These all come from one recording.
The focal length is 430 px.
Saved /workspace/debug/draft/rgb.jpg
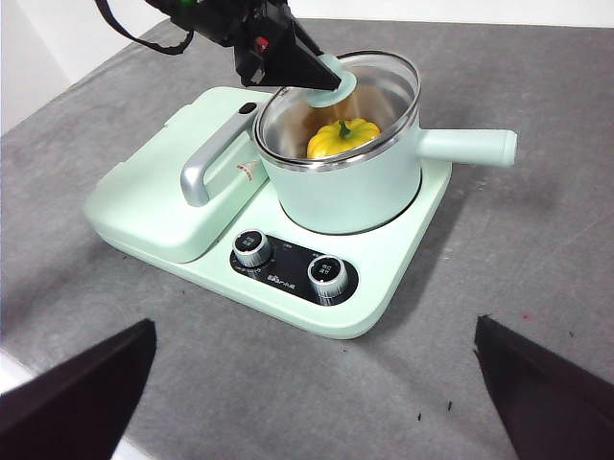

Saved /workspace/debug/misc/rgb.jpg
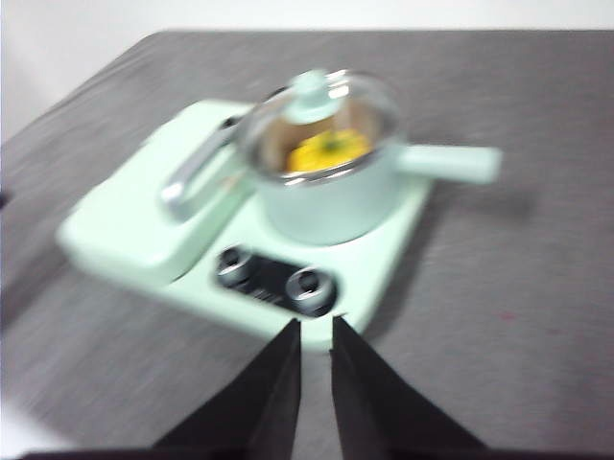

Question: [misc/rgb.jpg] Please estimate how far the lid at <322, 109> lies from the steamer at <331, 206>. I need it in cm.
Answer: approx 9cm

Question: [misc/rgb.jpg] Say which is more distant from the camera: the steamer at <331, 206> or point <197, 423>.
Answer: The steamer at <331, 206> is further away.

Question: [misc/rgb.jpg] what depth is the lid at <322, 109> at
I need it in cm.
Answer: 38cm.

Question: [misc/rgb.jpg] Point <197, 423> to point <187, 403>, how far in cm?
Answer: My estimate is 37cm.

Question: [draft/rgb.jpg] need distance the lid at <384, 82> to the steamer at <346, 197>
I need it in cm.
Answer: Looks like 13cm.

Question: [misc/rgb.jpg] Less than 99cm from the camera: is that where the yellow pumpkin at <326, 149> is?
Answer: yes

